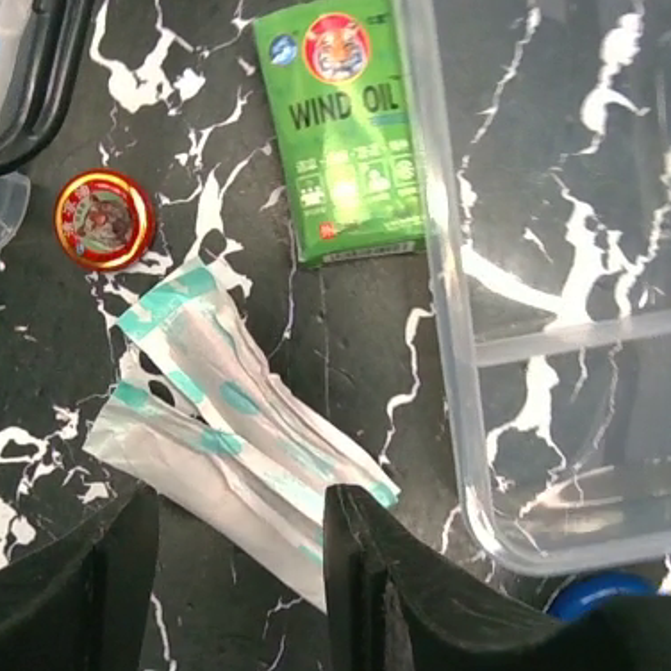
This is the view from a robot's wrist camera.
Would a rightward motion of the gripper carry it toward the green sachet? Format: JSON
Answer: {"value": true}
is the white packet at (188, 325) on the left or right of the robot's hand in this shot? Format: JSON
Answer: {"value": "left"}
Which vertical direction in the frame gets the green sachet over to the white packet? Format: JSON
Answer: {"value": "down"}
